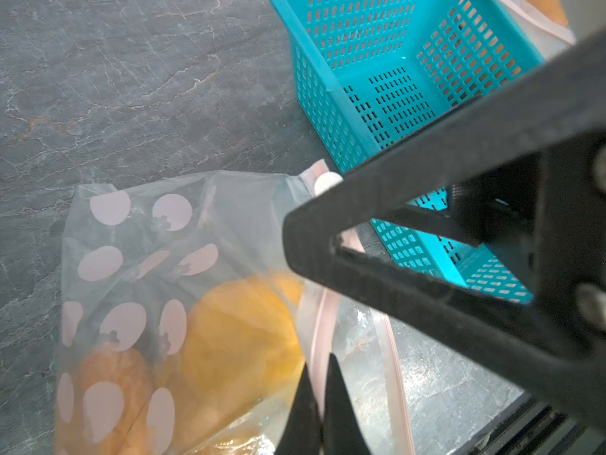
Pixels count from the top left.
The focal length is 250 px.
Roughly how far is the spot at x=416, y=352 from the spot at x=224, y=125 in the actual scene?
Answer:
30.4 cm
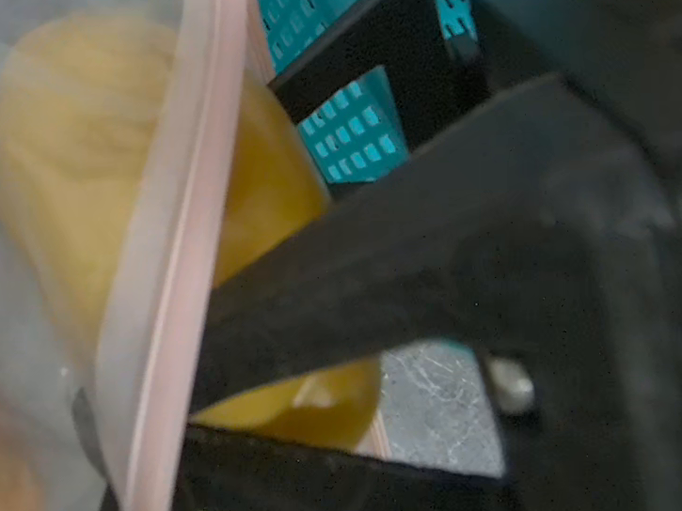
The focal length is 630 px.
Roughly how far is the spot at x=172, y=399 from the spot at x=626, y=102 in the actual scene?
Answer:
5.8 cm
